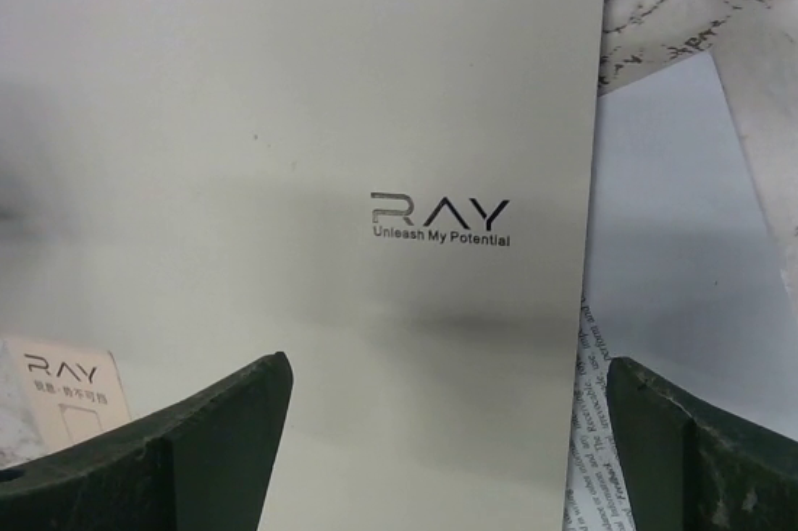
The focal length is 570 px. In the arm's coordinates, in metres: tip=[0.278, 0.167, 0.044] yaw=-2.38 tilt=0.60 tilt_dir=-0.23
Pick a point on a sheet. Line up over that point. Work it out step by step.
Sheet: at (313, 151)
Spot straight below the gripper: (482, 327)
Error right in the image ≈ -0.051 m
Error up in the image ≈ 0.052 m
Image right, in the arm's axes = (cos(yaw), sin(yaw)) = (cos(-2.38), sin(-2.38)) = (-0.724, -0.690)
Image up, in the arm's axes = (-sin(yaw), cos(yaw)) = (0.690, -0.724)
Move = error right * image right + error up * image up = -0.051 * (-0.724, -0.690) + 0.052 * (0.690, -0.724) = (0.073, -0.002) m
Target = tip + move = (0.278, 0.167) + (0.073, -0.002) = (0.351, 0.165) m
Length of the move = sqrt(0.073^2 + (-0.002)^2) = 0.073 m
Lined up before the move (within 0.02 m)? 0.073 >= 0.02, so no
